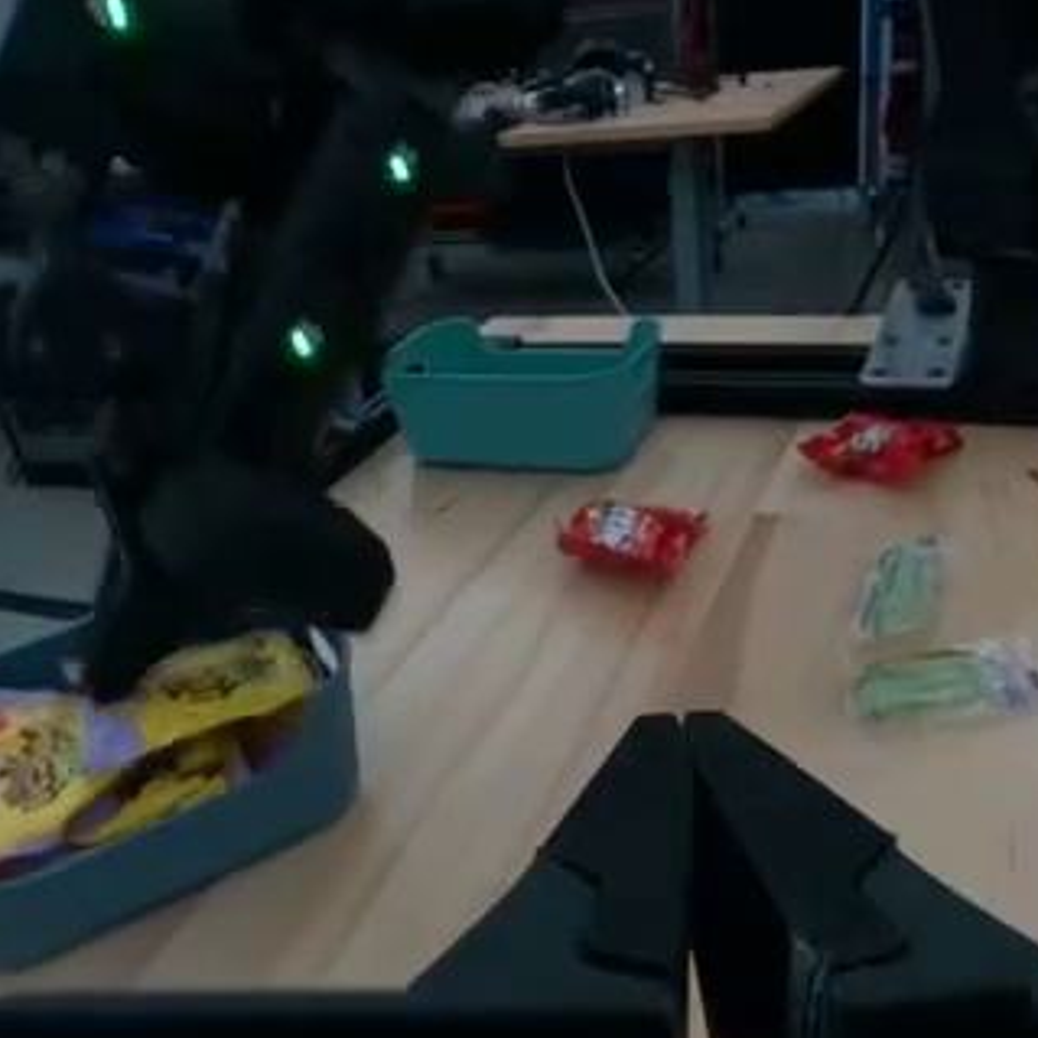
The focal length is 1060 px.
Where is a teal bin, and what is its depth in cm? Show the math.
Location: (502, 405)
Opposite edges: (388, 395), (655, 395)
Apparent size = 655 − 388 = 267 px
True size ≈ 15.0 cm
Depth = focal length × true size / apparent size = 1060 × 15.0 / 267 = 59.6 cm
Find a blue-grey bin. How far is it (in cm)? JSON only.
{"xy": [17, 919], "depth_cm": 30.8}
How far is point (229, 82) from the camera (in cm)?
26.9
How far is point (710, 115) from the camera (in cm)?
221.3
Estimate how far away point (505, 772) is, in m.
0.375
